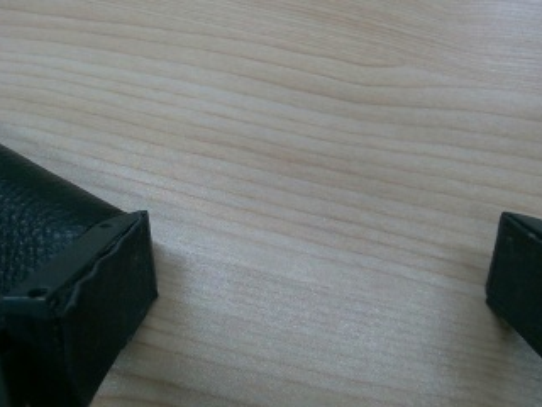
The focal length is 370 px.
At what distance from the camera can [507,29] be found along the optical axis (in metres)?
0.139

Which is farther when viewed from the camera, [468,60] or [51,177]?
[468,60]

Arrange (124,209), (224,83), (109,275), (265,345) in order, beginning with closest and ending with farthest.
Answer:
(109,275), (265,345), (124,209), (224,83)

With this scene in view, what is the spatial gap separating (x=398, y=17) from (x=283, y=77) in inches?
2.23

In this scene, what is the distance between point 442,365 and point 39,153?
133 mm

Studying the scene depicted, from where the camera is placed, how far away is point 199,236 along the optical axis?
105 millimetres

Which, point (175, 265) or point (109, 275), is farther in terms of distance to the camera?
point (175, 265)

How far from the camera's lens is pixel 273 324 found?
0.093 metres

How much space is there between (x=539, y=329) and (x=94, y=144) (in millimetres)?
130

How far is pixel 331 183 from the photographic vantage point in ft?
0.364

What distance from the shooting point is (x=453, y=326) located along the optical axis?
0.090 metres

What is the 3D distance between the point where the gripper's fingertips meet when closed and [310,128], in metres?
0.033

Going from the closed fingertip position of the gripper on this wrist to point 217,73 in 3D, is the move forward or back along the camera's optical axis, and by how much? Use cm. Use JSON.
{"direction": "forward", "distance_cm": 2.3}

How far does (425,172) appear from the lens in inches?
4.38

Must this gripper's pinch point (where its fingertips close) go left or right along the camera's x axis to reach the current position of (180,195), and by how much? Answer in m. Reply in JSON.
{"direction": "left", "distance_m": 0.041}

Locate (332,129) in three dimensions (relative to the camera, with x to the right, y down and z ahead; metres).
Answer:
(0.020, -0.024, 0.120)

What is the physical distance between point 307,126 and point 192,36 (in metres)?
0.063

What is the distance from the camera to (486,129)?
0.117m

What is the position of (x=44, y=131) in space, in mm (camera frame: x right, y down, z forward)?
(-75, -24, 126)

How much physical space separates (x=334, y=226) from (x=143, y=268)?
5.2 cm

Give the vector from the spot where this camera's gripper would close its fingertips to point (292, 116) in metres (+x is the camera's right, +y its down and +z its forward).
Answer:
(-0.007, -0.036, 0.012)

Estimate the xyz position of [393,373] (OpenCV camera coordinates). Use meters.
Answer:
(0.029, 0.041, 0.086)

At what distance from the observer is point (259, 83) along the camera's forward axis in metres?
0.131

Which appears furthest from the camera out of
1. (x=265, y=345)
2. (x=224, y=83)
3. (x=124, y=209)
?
(x=224, y=83)

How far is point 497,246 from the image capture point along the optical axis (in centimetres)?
8.2

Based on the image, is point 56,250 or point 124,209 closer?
point 56,250

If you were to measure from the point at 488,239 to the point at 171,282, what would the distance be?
0.289 ft
